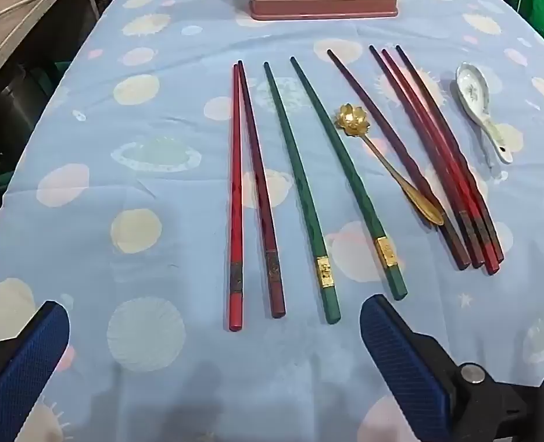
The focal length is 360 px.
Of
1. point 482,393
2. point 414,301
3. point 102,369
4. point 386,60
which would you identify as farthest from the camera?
point 386,60

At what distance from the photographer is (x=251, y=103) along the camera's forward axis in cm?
28.7

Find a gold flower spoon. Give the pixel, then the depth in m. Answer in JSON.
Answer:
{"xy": [385, 161], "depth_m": 0.253}

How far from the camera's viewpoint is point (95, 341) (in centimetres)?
18.5

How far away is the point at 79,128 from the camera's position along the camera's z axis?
277 mm

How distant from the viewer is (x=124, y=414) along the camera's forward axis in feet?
0.537

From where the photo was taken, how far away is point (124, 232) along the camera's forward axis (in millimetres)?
223

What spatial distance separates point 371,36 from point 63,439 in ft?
1.440

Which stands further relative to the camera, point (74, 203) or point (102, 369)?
point (74, 203)

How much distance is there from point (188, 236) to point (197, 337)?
0.066m

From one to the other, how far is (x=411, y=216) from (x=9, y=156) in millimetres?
570

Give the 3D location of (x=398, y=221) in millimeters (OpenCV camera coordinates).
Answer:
(85, 2, 228)

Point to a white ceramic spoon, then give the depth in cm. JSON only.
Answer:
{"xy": [480, 111], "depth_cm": 27.7}

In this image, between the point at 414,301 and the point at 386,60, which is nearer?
the point at 414,301

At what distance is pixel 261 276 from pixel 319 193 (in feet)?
0.229

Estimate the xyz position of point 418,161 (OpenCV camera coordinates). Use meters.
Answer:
(0.112, -0.042, 0.254)

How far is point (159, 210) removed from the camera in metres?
0.233

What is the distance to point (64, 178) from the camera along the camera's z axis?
0.812ft

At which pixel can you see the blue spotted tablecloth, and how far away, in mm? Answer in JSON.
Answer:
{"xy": [151, 376], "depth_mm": 177}

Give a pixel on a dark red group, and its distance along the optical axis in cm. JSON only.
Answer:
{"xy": [432, 155], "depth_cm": 25.6}

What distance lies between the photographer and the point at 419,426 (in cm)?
7.4
